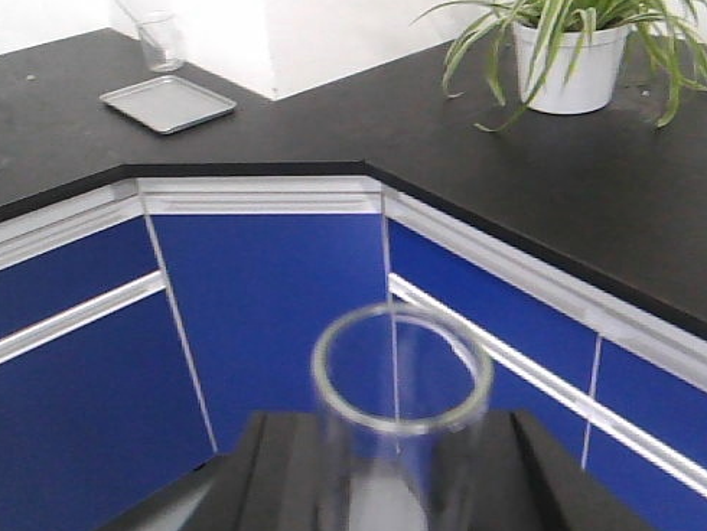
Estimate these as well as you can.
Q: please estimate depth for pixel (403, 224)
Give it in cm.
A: It's roughly 105.0 cm from the lens.
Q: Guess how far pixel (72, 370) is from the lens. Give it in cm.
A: Somewhere near 116.7 cm.
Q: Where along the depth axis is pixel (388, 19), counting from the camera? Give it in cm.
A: The camera is 129.6 cm from pixel (388, 19).
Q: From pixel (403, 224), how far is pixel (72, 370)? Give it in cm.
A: Looks like 58.1 cm.
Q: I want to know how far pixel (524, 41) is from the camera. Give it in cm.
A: Approximately 104.5 cm.
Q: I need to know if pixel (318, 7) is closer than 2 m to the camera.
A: yes
